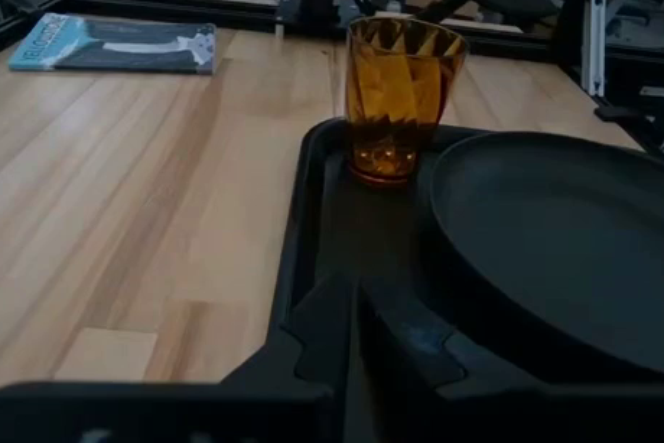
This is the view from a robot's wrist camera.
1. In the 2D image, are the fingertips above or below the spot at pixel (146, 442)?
above
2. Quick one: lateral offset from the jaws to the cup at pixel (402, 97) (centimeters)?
5.0 cm right
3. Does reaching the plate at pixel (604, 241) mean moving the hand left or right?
right
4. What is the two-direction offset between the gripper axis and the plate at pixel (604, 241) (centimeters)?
21.9 cm right, 9.1 cm down
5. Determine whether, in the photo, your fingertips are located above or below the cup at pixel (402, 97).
below
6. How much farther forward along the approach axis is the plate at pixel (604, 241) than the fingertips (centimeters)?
about 24.9 cm
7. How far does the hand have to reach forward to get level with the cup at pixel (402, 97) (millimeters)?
about 258 mm
